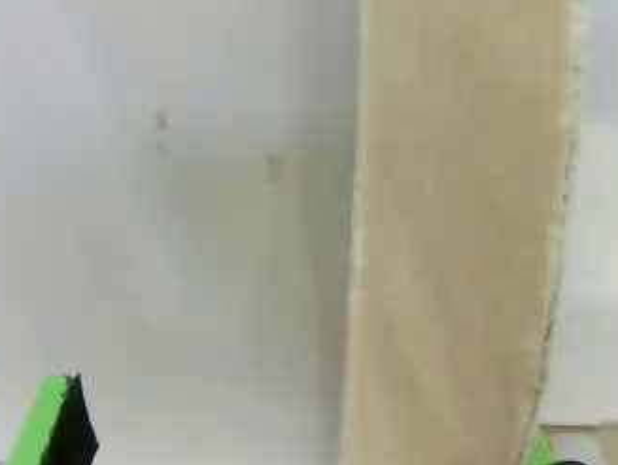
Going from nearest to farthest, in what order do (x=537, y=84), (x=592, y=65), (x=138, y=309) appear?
(x=537, y=84) < (x=592, y=65) < (x=138, y=309)

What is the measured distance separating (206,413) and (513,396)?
0.287 m

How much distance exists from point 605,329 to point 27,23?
1.059 ft

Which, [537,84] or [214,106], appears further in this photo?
[214,106]

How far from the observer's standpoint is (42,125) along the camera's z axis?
12.70 inches

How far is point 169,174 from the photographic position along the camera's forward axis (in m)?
0.322

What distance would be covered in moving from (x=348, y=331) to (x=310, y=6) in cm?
15.5

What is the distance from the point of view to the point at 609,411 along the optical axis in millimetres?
329

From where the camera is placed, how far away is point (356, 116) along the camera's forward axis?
302 millimetres

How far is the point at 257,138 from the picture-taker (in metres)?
0.312

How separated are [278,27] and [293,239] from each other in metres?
0.099

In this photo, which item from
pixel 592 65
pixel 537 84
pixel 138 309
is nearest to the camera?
pixel 537 84

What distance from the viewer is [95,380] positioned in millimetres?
366

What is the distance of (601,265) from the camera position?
0.307m

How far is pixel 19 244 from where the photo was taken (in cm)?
34.5

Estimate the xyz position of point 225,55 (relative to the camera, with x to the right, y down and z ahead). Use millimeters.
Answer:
(-37, -80, 301)

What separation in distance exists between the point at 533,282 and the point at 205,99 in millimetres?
240

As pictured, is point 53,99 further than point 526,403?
Yes

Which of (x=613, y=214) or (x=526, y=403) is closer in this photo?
(x=526, y=403)

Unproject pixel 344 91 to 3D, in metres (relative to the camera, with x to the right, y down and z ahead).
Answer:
(0.017, -0.062, 0.300)

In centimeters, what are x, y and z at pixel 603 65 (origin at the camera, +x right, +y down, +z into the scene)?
(13.2, -7.0, 27.9)

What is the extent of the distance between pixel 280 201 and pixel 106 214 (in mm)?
89

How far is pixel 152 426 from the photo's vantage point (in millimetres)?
370
